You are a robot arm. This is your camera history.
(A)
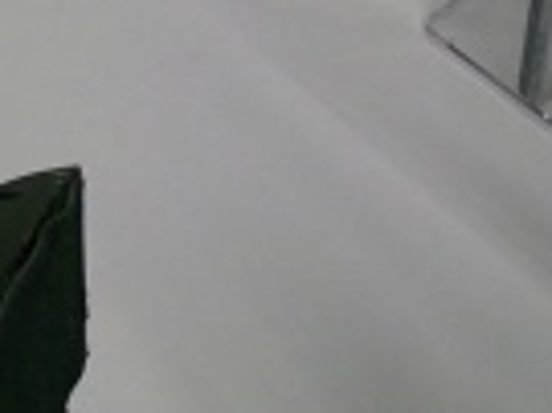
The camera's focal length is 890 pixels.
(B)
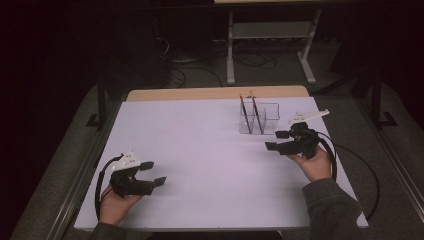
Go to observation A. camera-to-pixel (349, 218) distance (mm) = 223
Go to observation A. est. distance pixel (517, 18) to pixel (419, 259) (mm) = 62
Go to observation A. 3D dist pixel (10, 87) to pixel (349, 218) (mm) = 113
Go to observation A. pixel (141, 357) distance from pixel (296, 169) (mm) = 62
